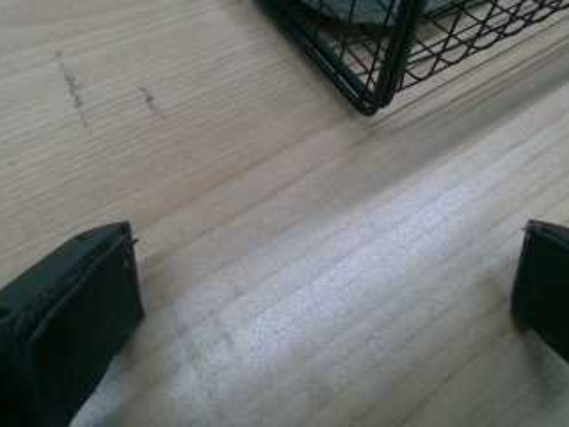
d_depth(the spot at pixel [459, 77], the spot at pixel [80, 241]): 5.8cm
spatial distance the spot at pixel [424, 367] to the spot at pixel [505, 369]: 1.9cm
line length the spot at pixel [338, 112] to the spot at pixel [523, 298]: 7.3cm
